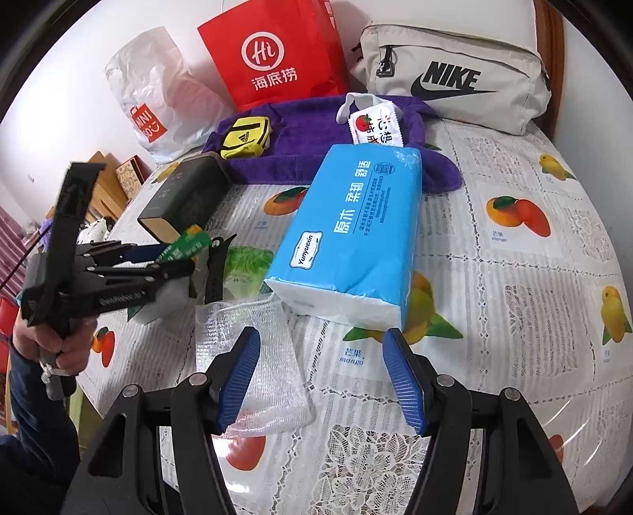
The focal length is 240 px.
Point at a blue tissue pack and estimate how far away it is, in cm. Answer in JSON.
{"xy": [356, 234], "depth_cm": 14.9}
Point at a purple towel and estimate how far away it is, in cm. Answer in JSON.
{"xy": [317, 131], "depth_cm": 34.8}
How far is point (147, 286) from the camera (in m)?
0.148
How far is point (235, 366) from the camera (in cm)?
8.5
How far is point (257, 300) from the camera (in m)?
0.176
